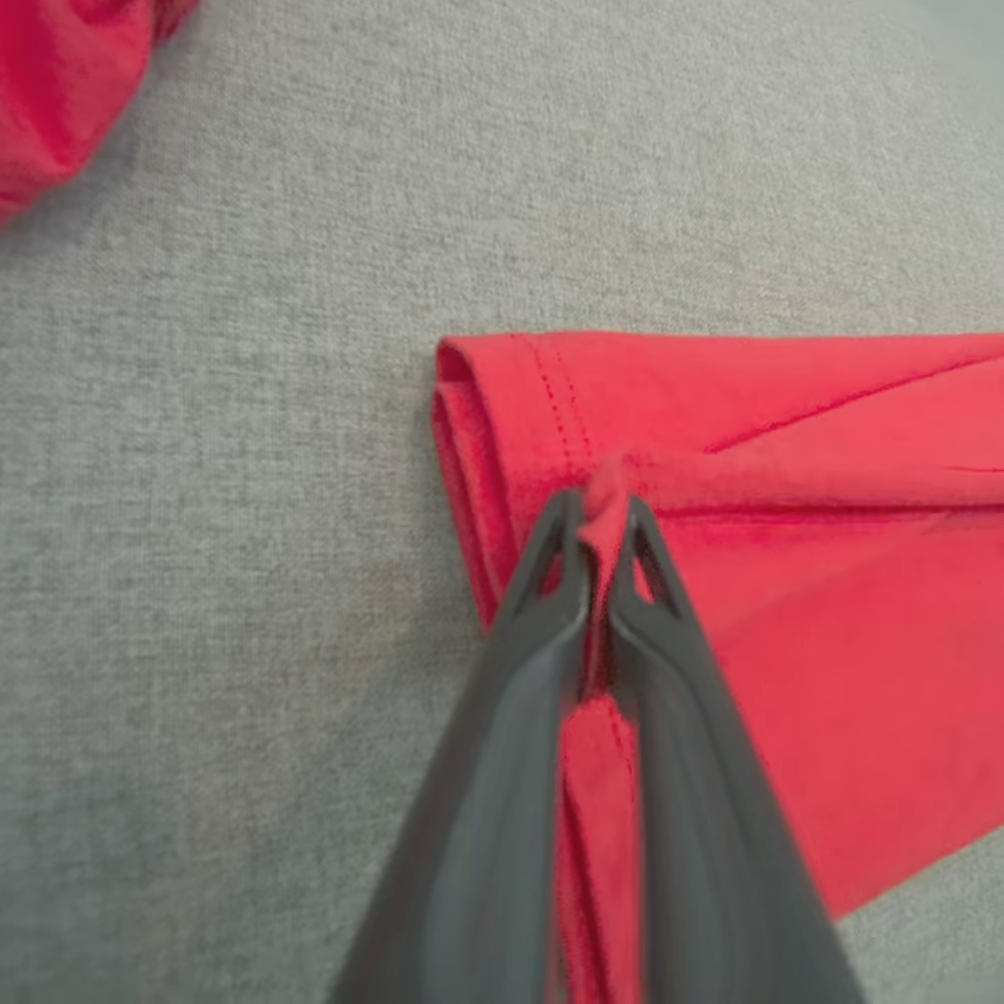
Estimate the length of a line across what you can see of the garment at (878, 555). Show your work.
True size: about 14.4 cm
Endpoints: (873, 340), (888, 887)
Size in pixels = sqrt((888 - 873)^2 + (887 - 340)^2) = 547 px
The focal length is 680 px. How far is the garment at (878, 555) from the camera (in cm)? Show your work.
Distance = focal length * true size / size in pixels = 680 * 14.4 / 547 = 17.9 cm
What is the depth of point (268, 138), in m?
0.12
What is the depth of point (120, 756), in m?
0.09
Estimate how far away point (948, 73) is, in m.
0.31
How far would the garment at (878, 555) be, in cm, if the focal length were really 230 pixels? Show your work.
Distance = focal length * true size / size in pixels = 230 * 14.4 / 547 = 6.1 cm
